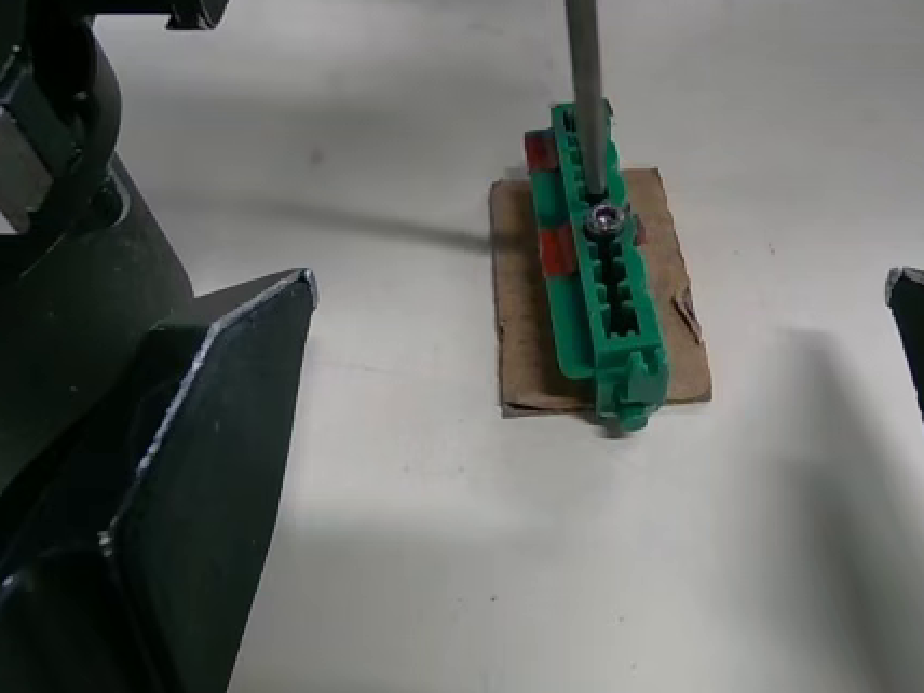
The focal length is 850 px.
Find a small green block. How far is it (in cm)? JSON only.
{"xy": [607, 333], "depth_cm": 10.0}
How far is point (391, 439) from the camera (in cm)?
10.3
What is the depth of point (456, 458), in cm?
10.1
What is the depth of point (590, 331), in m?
0.10
